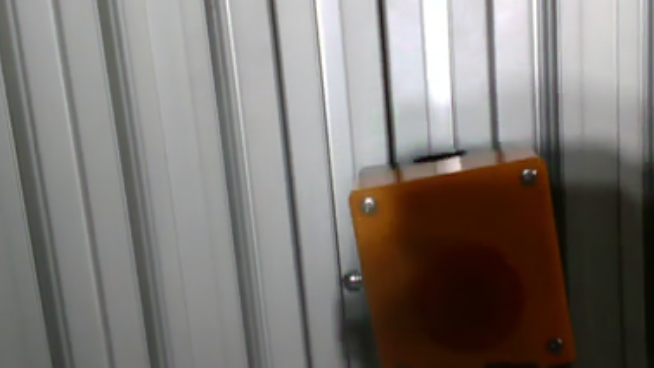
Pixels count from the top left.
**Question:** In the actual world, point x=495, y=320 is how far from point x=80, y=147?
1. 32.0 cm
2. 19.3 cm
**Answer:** 2

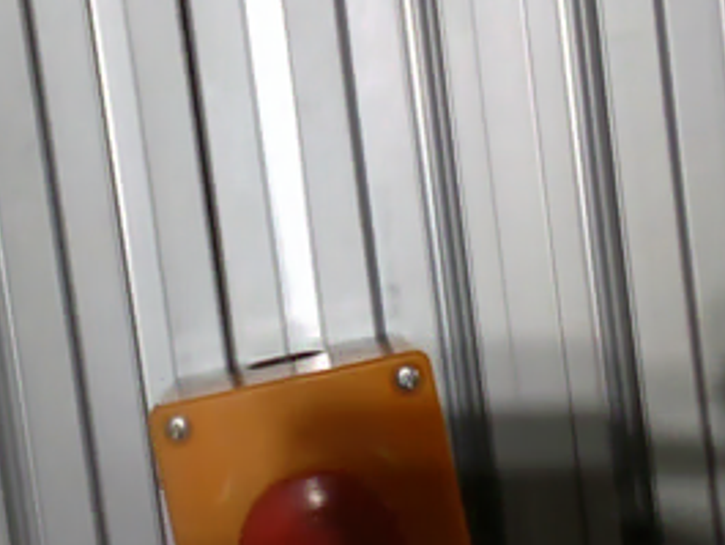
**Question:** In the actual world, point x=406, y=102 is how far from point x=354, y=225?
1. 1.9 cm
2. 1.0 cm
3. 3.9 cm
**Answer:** 3

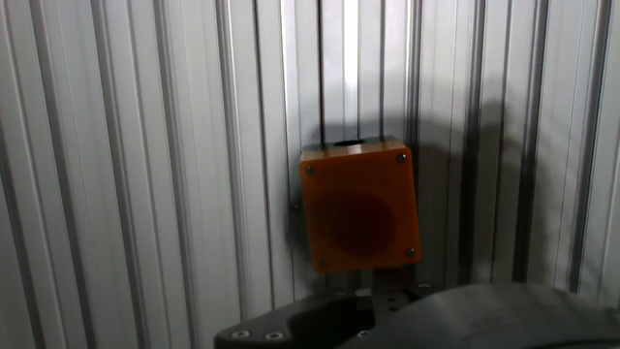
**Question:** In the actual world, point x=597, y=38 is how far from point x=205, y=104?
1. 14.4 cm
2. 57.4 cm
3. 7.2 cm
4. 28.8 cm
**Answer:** 4

